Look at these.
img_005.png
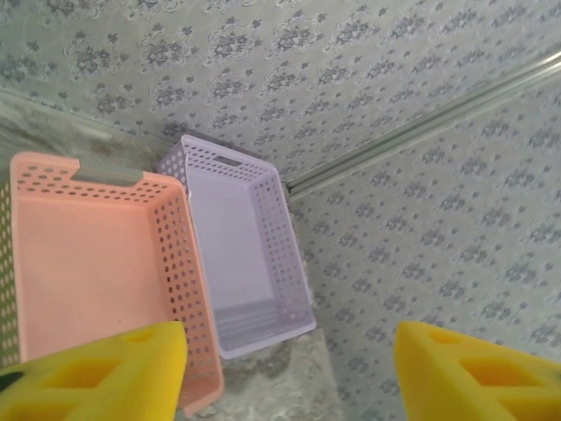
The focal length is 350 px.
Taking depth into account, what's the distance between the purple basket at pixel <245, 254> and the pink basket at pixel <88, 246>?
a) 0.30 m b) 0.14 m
a
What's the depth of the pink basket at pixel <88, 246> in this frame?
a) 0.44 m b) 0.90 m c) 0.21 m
a
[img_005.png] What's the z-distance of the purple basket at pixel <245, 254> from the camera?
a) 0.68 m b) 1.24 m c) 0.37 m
a
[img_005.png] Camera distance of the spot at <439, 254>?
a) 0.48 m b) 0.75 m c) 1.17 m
b
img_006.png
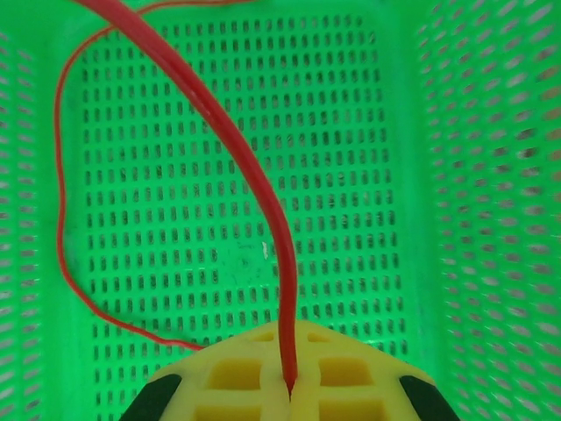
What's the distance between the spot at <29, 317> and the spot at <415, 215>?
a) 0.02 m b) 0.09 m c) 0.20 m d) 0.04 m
c
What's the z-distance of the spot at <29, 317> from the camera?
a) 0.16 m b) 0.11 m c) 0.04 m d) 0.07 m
a
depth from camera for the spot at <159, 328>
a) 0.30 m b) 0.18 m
b
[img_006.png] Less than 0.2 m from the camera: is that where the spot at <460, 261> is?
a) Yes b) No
a
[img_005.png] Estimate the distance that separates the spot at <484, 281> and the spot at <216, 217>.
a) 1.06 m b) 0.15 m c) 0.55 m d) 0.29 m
c
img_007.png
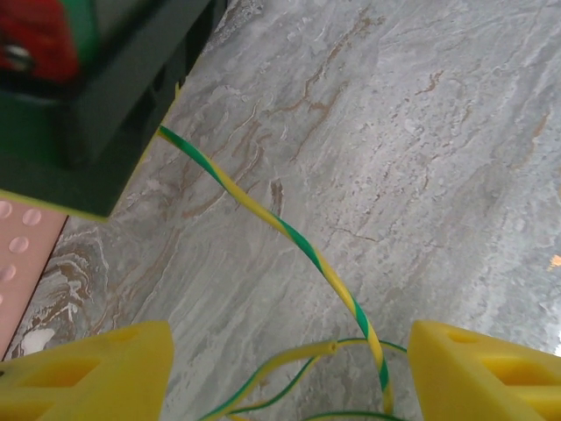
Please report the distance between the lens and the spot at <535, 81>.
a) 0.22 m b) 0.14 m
b
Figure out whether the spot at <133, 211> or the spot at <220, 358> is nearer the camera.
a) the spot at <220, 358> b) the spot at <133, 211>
a
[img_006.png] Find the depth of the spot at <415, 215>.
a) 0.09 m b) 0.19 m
b
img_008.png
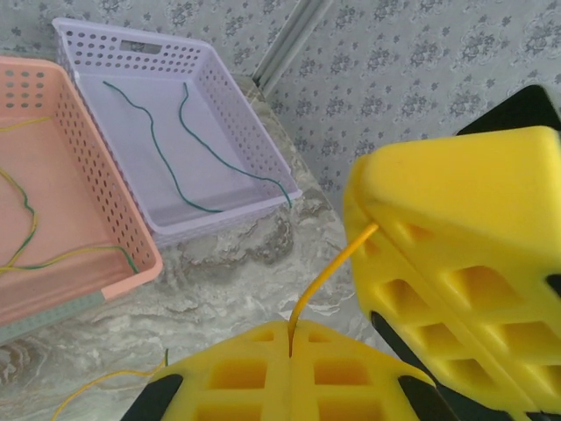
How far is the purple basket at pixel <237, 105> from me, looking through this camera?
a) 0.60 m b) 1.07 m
a
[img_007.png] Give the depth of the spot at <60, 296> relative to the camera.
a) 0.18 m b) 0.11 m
a
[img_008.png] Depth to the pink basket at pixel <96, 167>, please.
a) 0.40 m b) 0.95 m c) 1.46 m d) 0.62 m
a
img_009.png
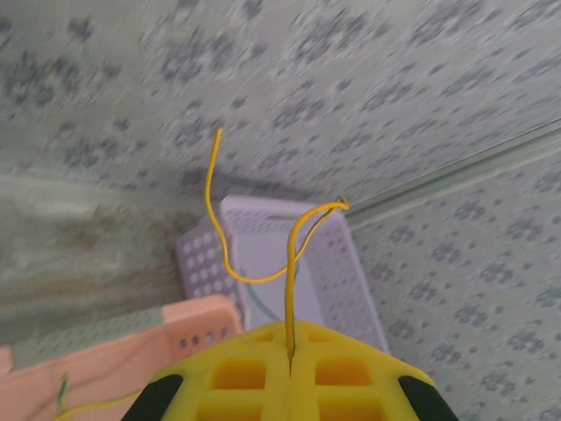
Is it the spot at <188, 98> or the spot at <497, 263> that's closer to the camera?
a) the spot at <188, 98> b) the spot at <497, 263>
a
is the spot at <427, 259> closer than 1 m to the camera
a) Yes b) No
a
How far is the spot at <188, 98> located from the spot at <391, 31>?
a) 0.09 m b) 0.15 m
b
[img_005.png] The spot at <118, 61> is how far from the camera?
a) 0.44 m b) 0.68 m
a
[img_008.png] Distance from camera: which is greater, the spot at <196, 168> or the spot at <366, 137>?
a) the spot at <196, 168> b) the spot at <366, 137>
b
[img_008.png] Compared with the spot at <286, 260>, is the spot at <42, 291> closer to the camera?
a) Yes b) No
a
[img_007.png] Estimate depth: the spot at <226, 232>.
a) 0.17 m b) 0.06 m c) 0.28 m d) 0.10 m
a
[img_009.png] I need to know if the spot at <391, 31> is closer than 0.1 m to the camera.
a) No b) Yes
a
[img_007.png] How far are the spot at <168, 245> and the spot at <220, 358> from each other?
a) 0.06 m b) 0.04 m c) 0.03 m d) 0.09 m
a
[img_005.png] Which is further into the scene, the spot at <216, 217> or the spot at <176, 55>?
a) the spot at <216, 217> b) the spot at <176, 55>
a
